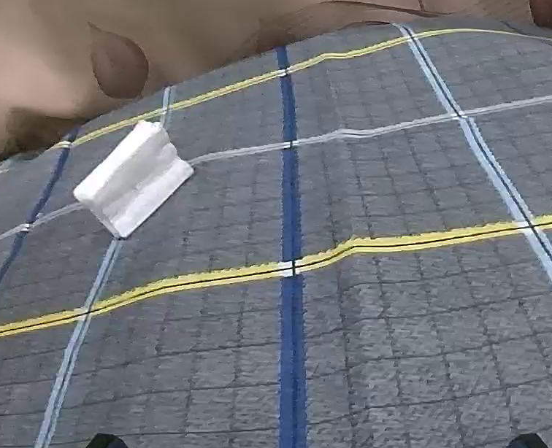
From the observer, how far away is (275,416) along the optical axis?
0.13 m

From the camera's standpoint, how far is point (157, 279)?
7.94 inches

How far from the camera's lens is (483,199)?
0.18 metres

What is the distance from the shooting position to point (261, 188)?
0.776ft

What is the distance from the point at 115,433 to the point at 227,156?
179 millimetres

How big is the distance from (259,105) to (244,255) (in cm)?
15.8

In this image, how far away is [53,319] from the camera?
0.21 meters

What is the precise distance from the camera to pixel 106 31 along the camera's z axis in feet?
1.18

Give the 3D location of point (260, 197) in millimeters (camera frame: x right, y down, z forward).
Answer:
(-8, -14, 230)

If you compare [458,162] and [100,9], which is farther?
[100,9]

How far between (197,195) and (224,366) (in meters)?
0.12

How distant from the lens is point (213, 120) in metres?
0.32

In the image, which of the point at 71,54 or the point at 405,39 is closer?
the point at 405,39

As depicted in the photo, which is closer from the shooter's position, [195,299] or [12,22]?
[195,299]

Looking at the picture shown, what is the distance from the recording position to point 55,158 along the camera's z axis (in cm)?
37.5

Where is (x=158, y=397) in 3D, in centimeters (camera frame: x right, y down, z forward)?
(-4.2, 5.9, 14.6)

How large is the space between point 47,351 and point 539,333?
0.678 feet
